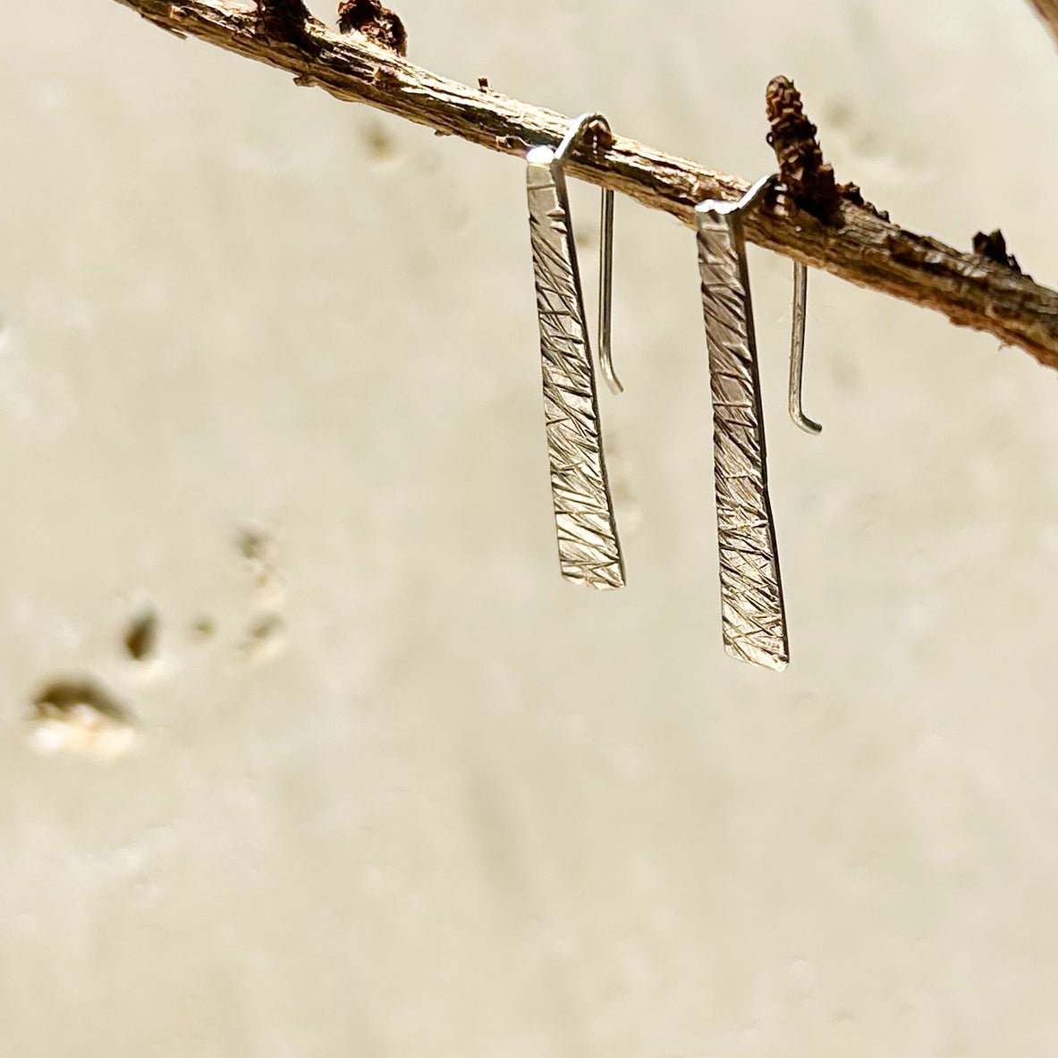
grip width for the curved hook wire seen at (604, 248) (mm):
1
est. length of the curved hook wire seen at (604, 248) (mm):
20
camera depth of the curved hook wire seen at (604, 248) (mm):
136
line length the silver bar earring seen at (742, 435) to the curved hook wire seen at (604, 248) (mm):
19
